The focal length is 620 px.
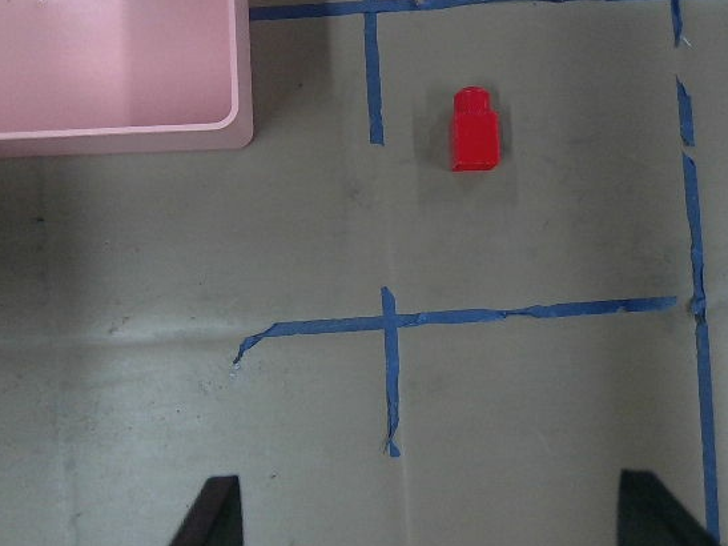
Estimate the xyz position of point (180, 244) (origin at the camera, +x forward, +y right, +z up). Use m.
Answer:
(0.466, -0.137, 0.021)

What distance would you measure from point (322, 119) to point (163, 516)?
320mm

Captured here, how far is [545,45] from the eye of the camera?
46.6cm

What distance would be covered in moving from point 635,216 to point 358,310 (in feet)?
0.731

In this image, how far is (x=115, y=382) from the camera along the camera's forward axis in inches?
18.38

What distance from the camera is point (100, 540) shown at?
46.7 cm

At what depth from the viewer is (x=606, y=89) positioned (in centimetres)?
46.6

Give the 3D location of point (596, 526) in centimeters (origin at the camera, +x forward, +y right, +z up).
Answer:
(46.8, 17.7, -19.3)

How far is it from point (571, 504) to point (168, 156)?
1.316ft

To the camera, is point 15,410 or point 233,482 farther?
point 15,410

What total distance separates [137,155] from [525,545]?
1.356 feet

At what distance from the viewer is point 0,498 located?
0.467 metres

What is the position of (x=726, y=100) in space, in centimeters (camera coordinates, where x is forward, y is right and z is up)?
(46.6, 27.8, 13.3)

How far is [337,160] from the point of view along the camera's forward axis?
0.466 meters

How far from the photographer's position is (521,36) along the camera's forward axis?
0.466 meters

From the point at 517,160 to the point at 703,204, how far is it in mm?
147

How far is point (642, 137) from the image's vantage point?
0.466 metres

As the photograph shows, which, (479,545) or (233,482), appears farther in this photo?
(479,545)

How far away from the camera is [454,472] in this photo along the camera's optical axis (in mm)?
467

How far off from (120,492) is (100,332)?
0.120 metres

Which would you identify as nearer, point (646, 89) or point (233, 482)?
point (233, 482)
